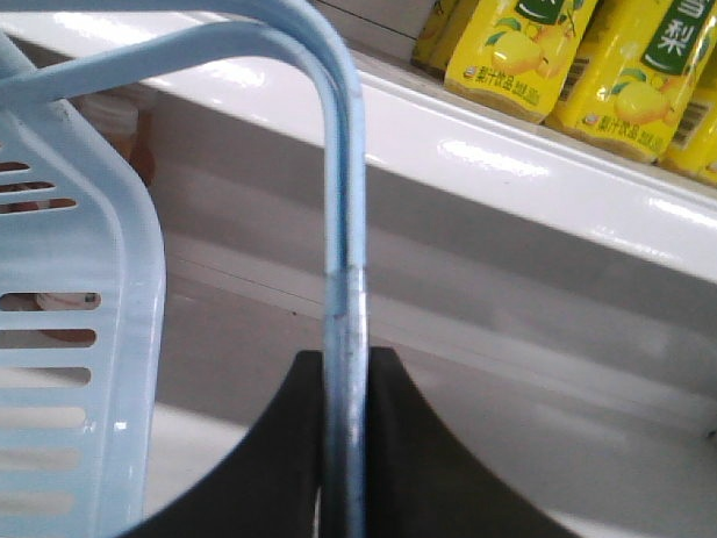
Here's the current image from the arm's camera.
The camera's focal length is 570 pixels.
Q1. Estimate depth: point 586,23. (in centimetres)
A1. 29.6cm

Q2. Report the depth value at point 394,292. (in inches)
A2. 23.9in

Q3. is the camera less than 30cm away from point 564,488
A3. no

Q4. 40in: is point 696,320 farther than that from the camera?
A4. no

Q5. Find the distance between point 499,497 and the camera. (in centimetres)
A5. 7.2cm

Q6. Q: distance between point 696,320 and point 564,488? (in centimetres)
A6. 25.1cm

